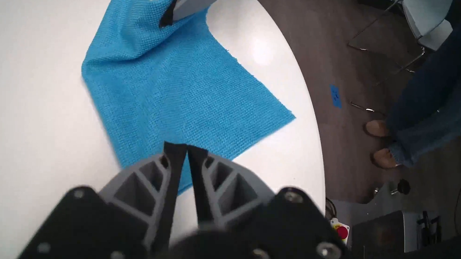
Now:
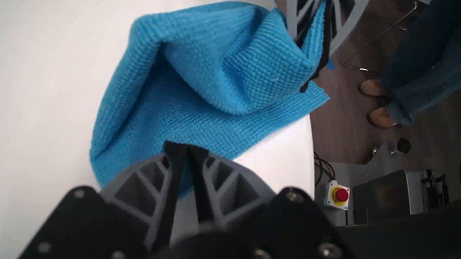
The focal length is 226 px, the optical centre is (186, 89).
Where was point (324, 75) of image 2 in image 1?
[331, 112]
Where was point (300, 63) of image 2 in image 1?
moved
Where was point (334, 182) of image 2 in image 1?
[335, 220]
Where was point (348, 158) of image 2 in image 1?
[350, 196]
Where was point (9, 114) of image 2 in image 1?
[75, 146]
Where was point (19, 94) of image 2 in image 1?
[83, 129]
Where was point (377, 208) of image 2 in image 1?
[374, 246]
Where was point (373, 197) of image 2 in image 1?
[371, 235]
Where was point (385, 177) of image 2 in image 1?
[383, 217]
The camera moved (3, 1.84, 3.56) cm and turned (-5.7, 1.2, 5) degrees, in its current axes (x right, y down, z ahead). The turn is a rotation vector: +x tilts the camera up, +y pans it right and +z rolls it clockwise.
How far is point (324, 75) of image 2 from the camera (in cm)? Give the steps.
Match in image 1: (331, 112)
Lens distortion: too large to triangulate
Depth by eye ~ 106.2 cm
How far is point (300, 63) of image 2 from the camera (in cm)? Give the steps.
Match in image 1: it moved, so can't triangulate
Depth by eye ~ 9.6 cm
